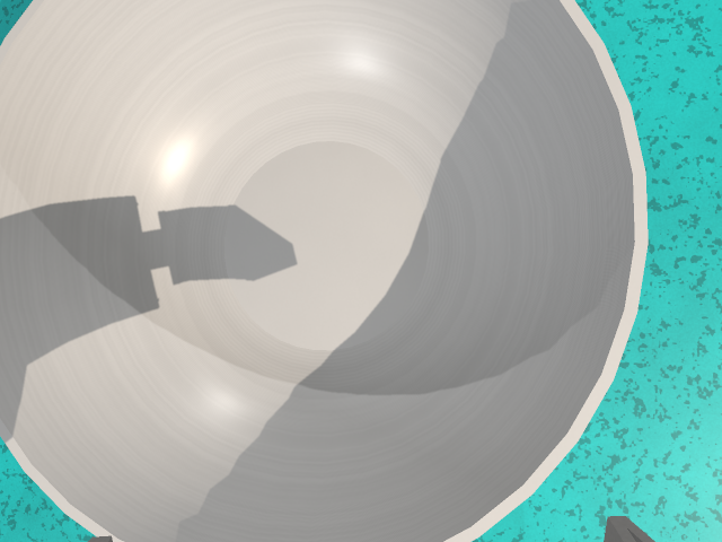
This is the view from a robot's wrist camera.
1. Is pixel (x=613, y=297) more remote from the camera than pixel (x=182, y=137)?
No
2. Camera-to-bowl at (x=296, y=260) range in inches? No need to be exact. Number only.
9
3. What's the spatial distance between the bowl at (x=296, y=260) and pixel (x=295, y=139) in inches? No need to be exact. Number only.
2
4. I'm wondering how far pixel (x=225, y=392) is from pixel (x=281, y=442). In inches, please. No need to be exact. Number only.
1
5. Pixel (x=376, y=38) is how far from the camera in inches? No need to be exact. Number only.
8
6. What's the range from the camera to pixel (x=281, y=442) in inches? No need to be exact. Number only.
8
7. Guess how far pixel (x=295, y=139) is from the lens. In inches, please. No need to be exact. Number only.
9
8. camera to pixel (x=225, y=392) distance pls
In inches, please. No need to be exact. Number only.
8
